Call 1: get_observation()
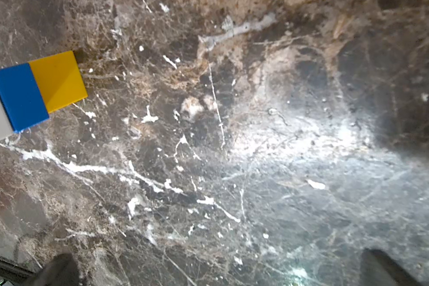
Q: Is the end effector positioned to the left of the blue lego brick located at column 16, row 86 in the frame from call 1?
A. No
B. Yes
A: A. No
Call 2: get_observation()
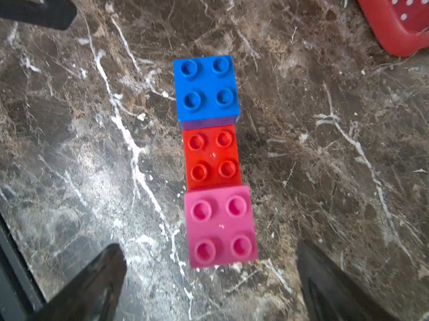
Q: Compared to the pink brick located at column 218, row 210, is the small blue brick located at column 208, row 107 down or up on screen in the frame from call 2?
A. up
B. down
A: A. up
